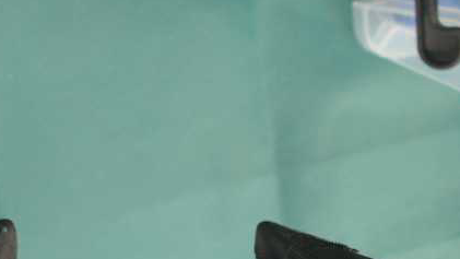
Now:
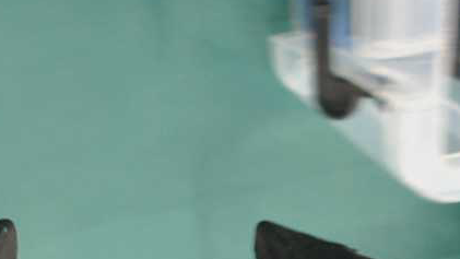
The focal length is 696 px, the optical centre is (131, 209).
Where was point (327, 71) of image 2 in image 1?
[433, 21]
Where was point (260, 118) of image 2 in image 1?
[341, 84]
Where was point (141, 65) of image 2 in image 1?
[229, 33]
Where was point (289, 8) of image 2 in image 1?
out of view
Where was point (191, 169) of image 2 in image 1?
[275, 136]
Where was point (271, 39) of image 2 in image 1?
[354, 5]
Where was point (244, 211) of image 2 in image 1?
[324, 177]
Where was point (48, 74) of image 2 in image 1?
[141, 44]
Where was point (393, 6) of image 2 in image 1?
out of view
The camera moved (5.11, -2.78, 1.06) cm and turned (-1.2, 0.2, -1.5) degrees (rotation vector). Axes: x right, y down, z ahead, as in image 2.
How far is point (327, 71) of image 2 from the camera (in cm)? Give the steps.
Match in image 1: (433, 21)
Lens distortion: small
With the camera's turn undone = (433, 21) rotated by (1.2, -0.2, 1.5) degrees = (437, 14)
Disparity in x = 437 - 327 = 110 px
Pixels from centre = 437 - 131 = 306 px
Depth = (focal length × move right - pixels from centre × move ahead) / disparity = (696 × 5.11 - 306 × 1.06) / 110 = (3556.56 - 324.36) / 110 = 3232.2 / 110 = 29.4 cm
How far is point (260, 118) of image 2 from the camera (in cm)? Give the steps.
Match in image 1: (341, 84)
Lens distortion: small
With the camera's turn undone = (341, 84) rotated by (1.2, -0.2, 1.5) degrees = (343, 75)
Disparity in x = 343 - 260 = 83 px
Pixels from centre = 343 - 131 = 212 px
Depth = (focal length × move right - pixels from centre × move ahead) / disparity = (696 × 5.11 - 212 × 1.06) / 83 = (3556.56 - 224.72) / 83 = 3331.84 / 83 = 40.1 cm
